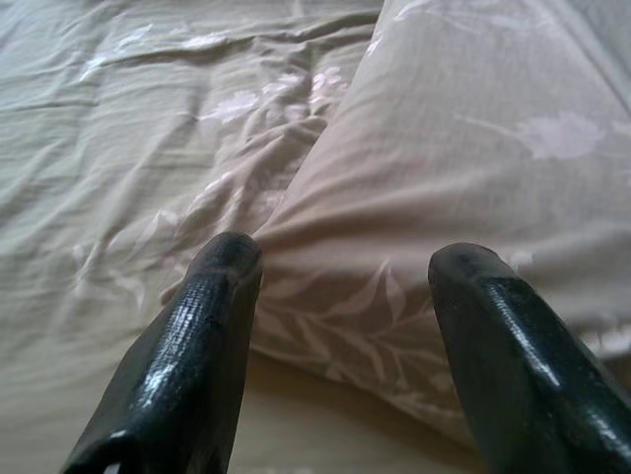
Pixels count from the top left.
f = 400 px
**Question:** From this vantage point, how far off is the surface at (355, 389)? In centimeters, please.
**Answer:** 28.7 cm

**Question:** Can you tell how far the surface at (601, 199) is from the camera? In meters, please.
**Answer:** 0.236 m

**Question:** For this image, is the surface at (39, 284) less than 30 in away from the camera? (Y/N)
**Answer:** Y

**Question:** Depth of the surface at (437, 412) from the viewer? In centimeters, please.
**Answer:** 25.3 cm

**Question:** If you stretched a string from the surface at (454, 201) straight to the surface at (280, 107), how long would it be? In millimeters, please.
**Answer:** 302 mm

